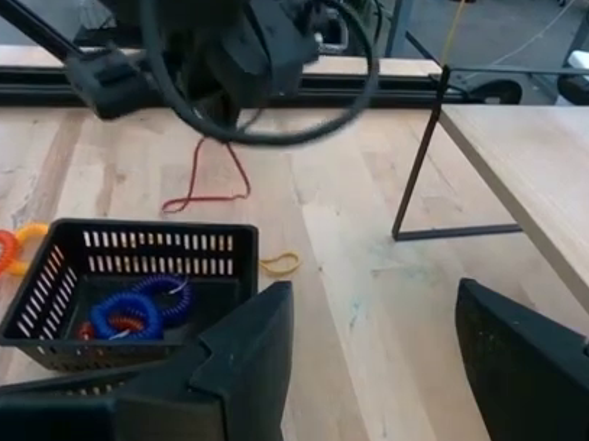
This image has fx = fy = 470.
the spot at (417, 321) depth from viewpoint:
389 mm
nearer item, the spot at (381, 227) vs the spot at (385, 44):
The spot at (381, 227)
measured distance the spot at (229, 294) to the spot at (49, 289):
131 mm
